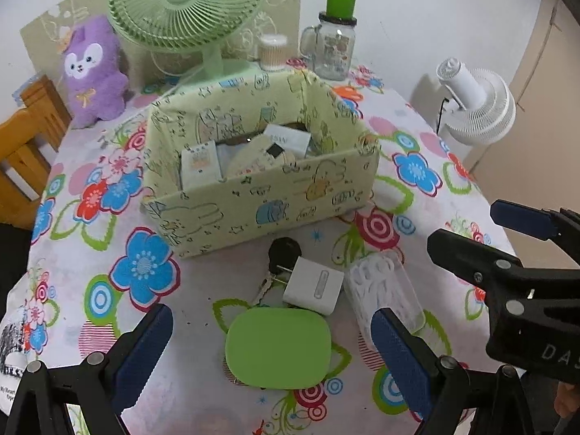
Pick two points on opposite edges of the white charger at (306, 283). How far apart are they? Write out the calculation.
Physical size ≈ 4.5 cm
Edges: (290, 278), (338, 295)
Size in the image = √((338 - 290)² + (295 - 278)²) = 51 px
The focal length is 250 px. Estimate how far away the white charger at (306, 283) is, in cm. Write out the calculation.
Distance = focal length × physical size / size in the image = 250 × 4.5 / 51 = 22.1 cm
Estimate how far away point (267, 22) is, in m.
0.391
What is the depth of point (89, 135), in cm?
35.8
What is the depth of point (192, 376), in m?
0.192
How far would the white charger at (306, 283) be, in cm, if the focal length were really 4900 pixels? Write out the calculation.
Distance = focal length × physical size / size in the image = 4900 × 4.5 / 51 = 432.4 cm
